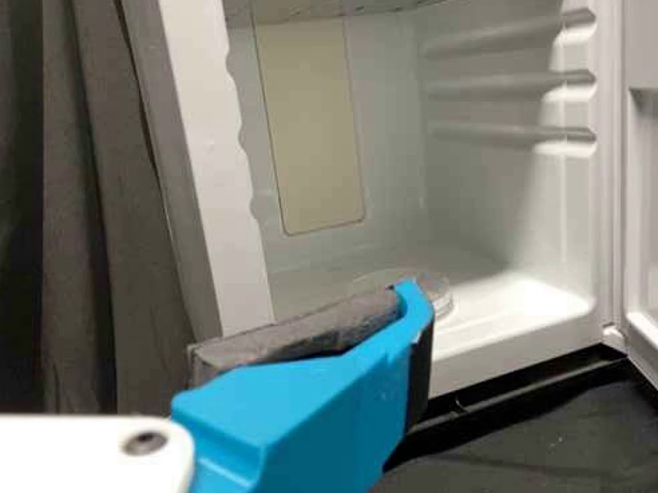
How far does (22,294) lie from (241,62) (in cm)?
38.1

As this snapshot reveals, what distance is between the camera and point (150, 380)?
0.68 meters

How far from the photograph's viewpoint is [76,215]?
25.33 inches

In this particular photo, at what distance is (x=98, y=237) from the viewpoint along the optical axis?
0.65m

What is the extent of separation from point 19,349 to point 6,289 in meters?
0.08

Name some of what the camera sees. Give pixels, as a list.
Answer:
- clear round dish (442, 297)

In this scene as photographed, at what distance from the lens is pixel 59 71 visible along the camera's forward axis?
60.8cm

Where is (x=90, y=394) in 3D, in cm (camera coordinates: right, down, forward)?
(-27.1, 16.8, 69.4)

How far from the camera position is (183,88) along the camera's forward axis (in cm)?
30.7

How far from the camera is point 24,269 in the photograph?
0.68m

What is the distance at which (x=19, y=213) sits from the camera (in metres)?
0.67

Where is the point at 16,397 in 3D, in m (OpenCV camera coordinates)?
(-0.367, 0.177, 0.718)

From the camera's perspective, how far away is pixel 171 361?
2.236 feet

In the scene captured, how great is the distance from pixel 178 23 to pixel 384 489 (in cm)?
30.8
